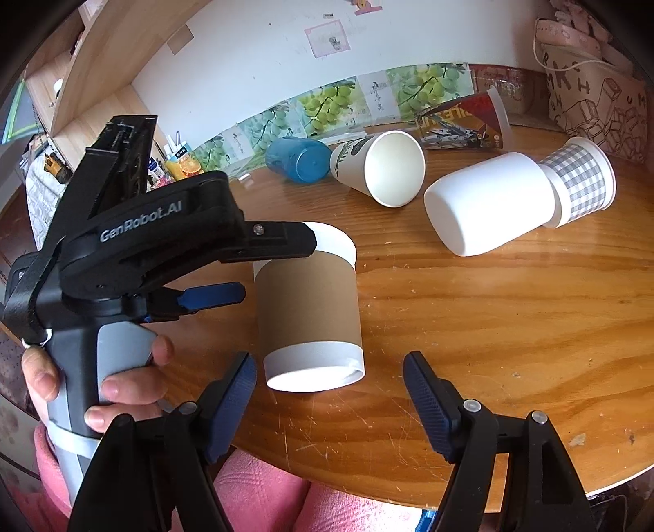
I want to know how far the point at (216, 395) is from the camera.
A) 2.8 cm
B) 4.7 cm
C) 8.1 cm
C) 8.1 cm
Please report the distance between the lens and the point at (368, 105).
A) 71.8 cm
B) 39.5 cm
B) 39.5 cm
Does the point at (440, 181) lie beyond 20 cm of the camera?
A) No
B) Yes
A) No
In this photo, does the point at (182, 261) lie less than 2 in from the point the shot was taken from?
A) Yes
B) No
B) No
